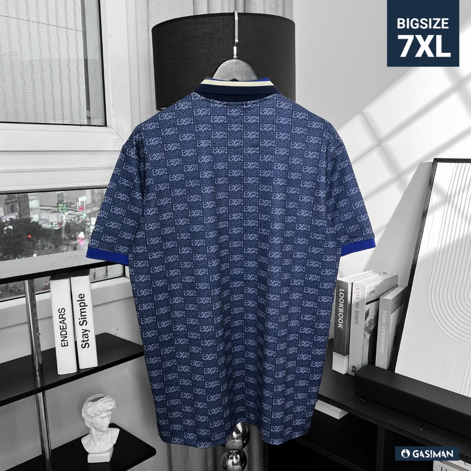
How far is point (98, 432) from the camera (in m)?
1.37
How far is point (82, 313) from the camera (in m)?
1.33
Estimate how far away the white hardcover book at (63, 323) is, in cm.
132.3
